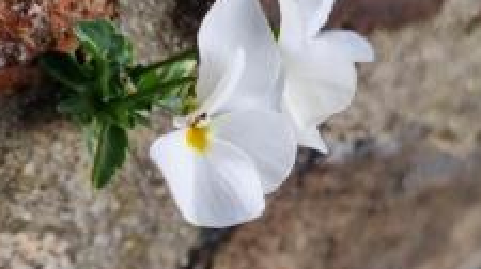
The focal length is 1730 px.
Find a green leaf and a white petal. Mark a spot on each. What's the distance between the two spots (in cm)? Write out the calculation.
Green leaf: at (107, 152), depth ≈ 31.0 cm
White petal: at (234, 37), depth ≈ 29.2 cm
Offset in the image plane ≈ 3.0 cm
Depth offset = 31.0 - 29.2 = 1.8 cm
Total distance = √(offset in the image plane² + depth offset²) = √(3.0² + 1.8²) = 3.5 cm
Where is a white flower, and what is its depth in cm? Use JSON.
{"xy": [229, 120], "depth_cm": 29.5}
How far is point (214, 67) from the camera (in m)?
0.293
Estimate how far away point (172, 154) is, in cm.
29.1
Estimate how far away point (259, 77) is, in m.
0.295
